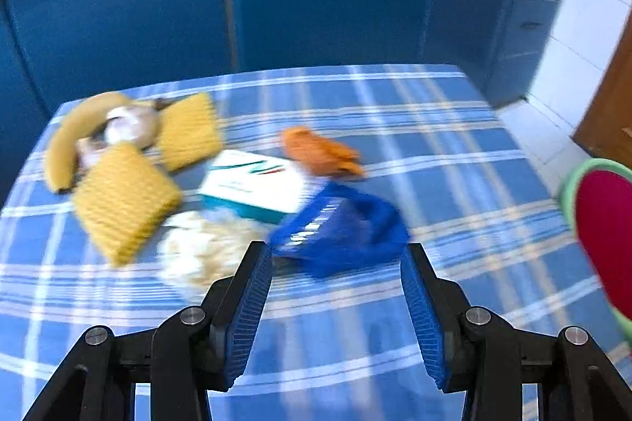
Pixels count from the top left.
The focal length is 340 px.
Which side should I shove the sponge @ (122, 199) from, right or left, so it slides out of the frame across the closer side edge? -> right
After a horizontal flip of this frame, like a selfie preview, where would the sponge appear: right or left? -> right
